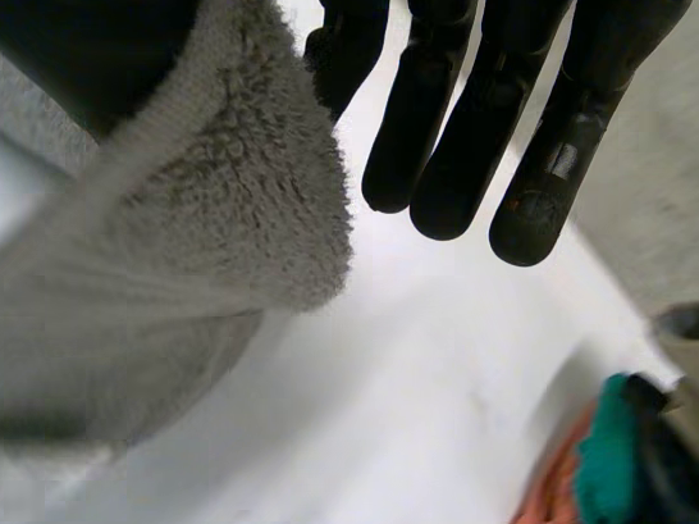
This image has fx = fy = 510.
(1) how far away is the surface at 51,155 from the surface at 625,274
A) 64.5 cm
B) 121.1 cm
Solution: A
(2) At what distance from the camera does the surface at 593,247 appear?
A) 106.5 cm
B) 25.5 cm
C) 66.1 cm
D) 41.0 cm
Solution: C
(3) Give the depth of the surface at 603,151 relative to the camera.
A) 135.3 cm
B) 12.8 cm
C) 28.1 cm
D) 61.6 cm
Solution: D
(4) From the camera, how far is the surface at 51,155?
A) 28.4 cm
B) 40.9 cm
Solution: A
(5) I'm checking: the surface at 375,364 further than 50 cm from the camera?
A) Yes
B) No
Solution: B
